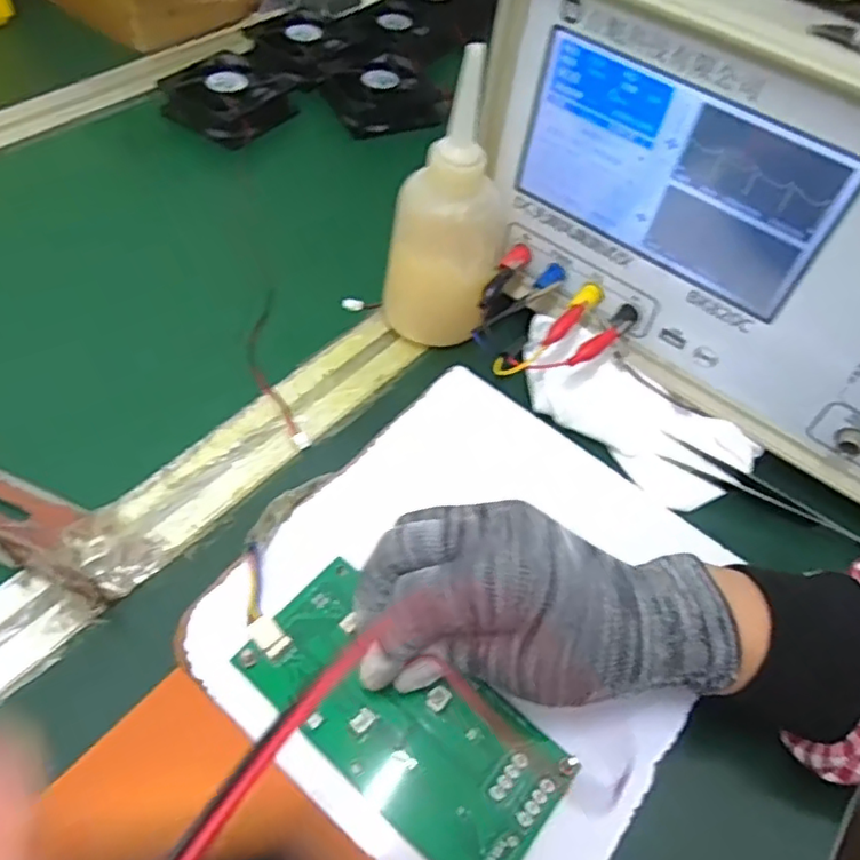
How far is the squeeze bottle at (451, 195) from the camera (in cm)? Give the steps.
Edge pixels: (477, 41), (432, 347)
Actual size ≈ 17.1 cm
Size in the image = sqrt((477 - 432)^2 + (347 - 41)^2) = 309 px
Focal length ≈ 700 px
Distance = focal length * actual size / size in the image = 700 * 17.1 / 309 = 38.7 cm
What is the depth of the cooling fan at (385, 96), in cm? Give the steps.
Edge pixels: (335, 115), (448, 95)
Actual size ≈ 9.6 cm
Size in the image = sqrt((448 - 335)^2 + (115 - 95)^2) = 115 px
Distance = focal length * actual size / size in the image = 700 * 9.6 / 115 = 58.4 cm
